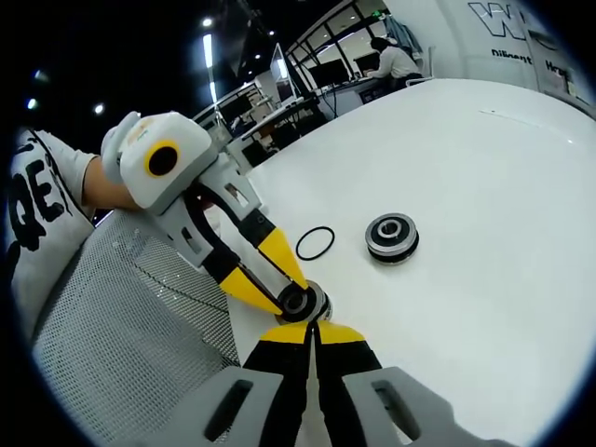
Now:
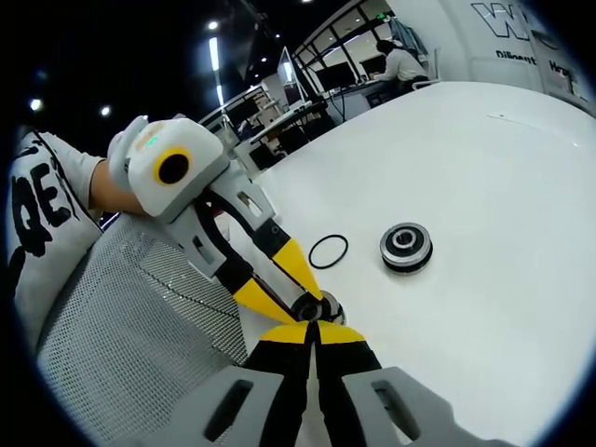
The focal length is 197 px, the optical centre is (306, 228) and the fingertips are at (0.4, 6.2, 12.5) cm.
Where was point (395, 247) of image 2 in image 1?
[380, 237]
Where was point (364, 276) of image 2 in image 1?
[350, 266]
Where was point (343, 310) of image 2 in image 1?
[329, 300]
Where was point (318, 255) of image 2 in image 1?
[305, 247]
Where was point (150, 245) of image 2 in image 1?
[143, 243]
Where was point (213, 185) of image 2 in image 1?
[202, 178]
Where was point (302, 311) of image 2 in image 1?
[287, 301]
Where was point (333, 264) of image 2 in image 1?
[320, 255]
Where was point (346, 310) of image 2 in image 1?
[332, 299]
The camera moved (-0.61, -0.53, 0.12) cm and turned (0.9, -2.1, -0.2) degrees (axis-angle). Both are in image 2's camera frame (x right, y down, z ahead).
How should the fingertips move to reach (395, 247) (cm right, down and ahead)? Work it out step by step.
In image 1: (380, 237)
Lens distortion: small
With the camera's turn undone = (380, 237) rotated by (-0.9, 2.1, 0.2) degrees = (388, 241)
Disparity in x = 388 - 395 = -7 px, too small to triangulate
Depth ~ 13.7 cm
Right of the camera ~ 6.6 cm
Down from the camera ~ 1.4 cm
Offset = (right, down, depth) - fingertips = (6.6, 1.4, 13.7) - (0.4, 6.2, 12.5) = (6.2, -4.8, 1.2) cm
Between the fingers? no
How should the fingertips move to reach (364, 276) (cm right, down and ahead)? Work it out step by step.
In image 1: (350, 266)
Lens distortion: small
With the camera's turn undone = (350, 266) rotated by (-0.9, 2.1, 0.2) degrees = (358, 270)
Disparity in x = 358 - 364 = -6 px, too small to triangulate
Depth ~ 15.5 cm
Right of the camera ~ 4.8 cm
Down from the camera ~ 3.9 cm
Offset = (right, down, depth) - fingertips = (4.8, 3.9, 15.5) - (0.4, 6.2, 12.5) = (4.4, -2.3, 3.0) cm
Between the fingers? no
